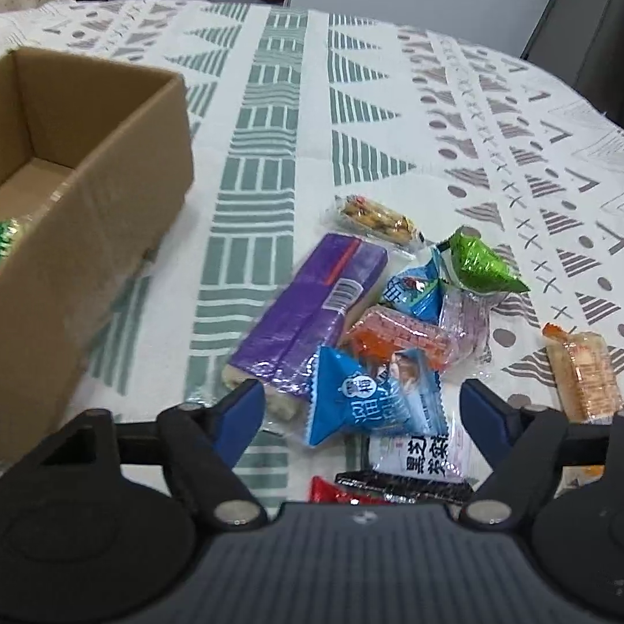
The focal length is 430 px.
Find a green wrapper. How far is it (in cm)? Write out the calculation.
Position in the image: (482, 272)
Edges: (448, 239), (503, 292)
Size in pixels = √((503 − 448)² + (292 − 239)²) = 76 px
Actual size ≈ 4.9 cm
Distance = focal length × actual size ÷ size in pixels = 430 × 4.9 ÷ 76 = 27.7 cm
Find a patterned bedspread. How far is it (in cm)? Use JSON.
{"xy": [306, 105], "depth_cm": 37.2}
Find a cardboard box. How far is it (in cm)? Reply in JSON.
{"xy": [75, 142], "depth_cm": 23.2}
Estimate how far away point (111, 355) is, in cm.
19.4
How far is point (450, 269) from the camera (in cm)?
27.6
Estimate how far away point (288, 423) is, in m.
0.19
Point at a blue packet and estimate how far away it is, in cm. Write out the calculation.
Position in the image: (396, 399)
Edges: (312, 396), (438, 384)
Size in pixels = √((438 − 312)² + (396 − 384)²) = 127 px
Actual size ≈ 5.6 cm
Distance = focal length × actual size ÷ size in pixels = 430 × 5.6 ÷ 127 = 19.0 cm
